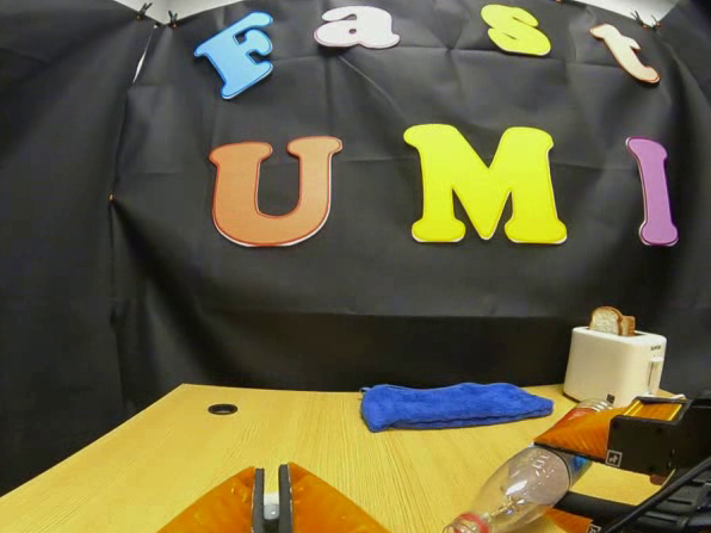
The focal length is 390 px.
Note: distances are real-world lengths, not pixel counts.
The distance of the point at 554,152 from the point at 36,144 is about 1.13 meters.
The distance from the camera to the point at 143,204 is 0.79 meters.
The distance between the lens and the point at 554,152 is 0.73 meters.
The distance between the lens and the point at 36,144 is 0.56 meters.
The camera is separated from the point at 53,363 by 0.56 meters.
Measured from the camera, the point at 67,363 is 0.60 meters away.
